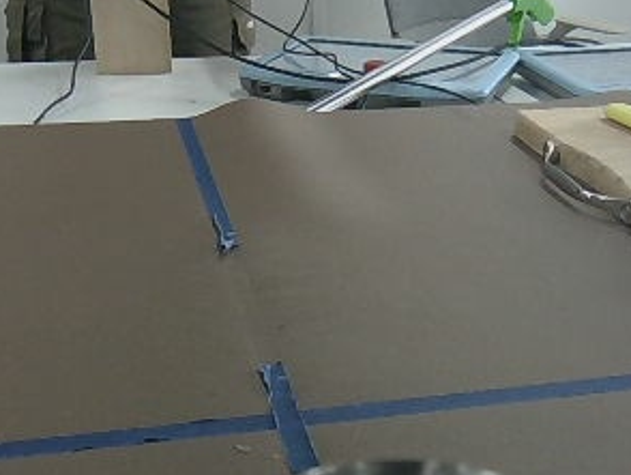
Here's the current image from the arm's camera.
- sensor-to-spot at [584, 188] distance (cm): 54.9
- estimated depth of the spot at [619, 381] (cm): 37.7
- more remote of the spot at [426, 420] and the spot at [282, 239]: spot at [282, 239]
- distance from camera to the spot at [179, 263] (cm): 47.9
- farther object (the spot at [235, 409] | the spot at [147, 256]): spot at [147, 256]
